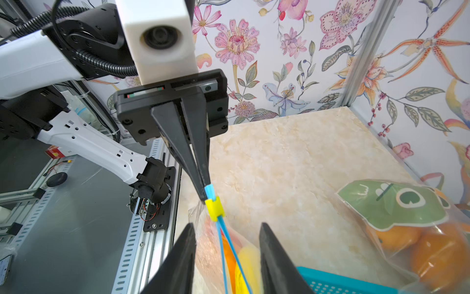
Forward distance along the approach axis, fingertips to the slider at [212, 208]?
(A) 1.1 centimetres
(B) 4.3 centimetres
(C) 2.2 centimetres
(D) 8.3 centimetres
(C) 2.2 centimetres
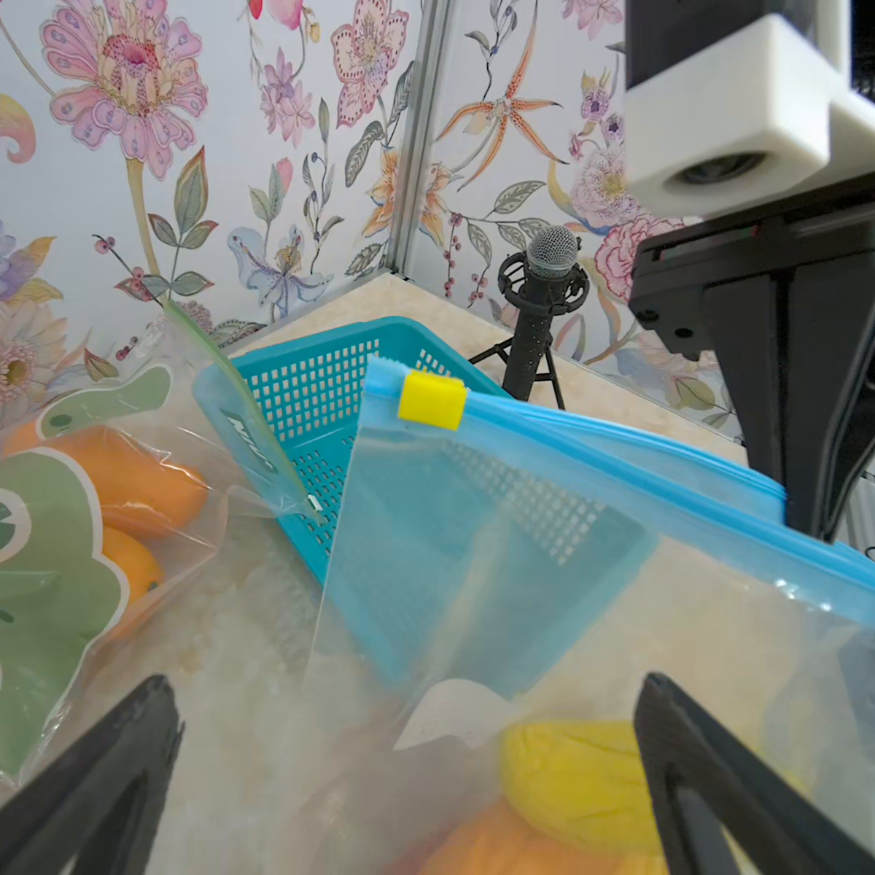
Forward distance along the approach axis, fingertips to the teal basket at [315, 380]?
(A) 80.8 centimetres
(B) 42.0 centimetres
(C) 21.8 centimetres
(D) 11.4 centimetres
(B) 42.0 centimetres
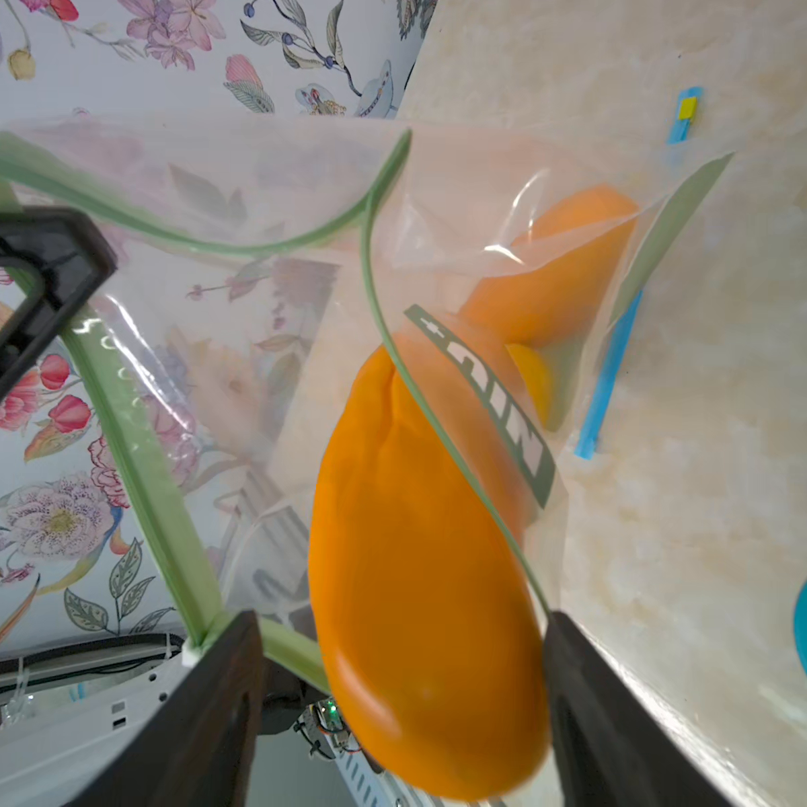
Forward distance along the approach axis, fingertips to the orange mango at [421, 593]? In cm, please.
0.6 centimetres
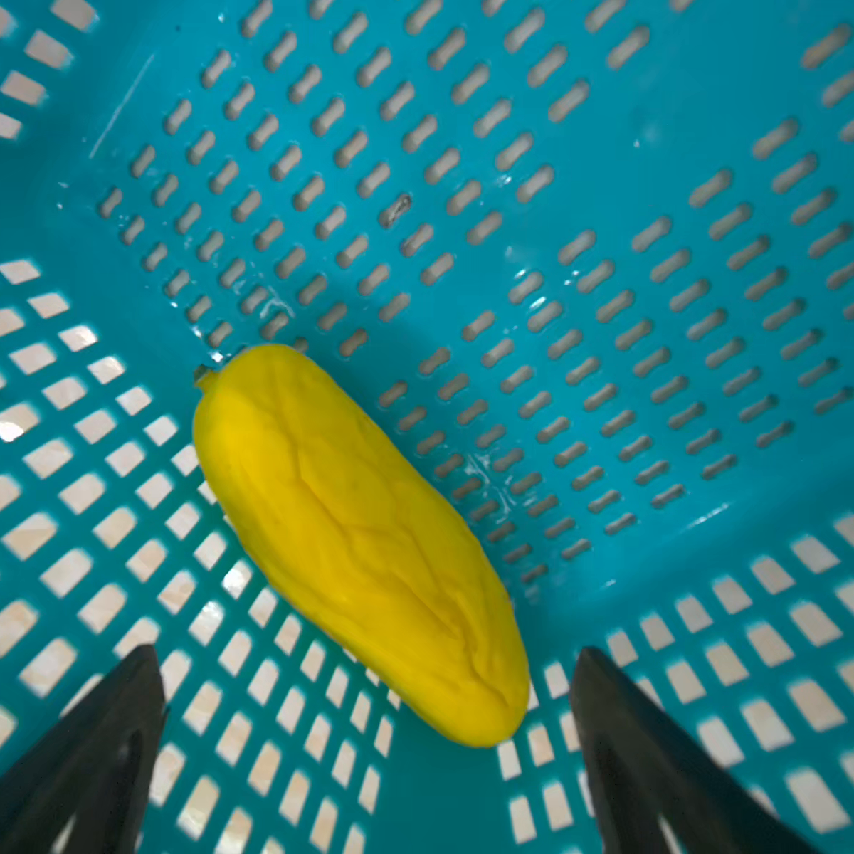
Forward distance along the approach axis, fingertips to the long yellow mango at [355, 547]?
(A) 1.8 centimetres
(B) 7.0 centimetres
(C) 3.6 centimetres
(A) 1.8 centimetres
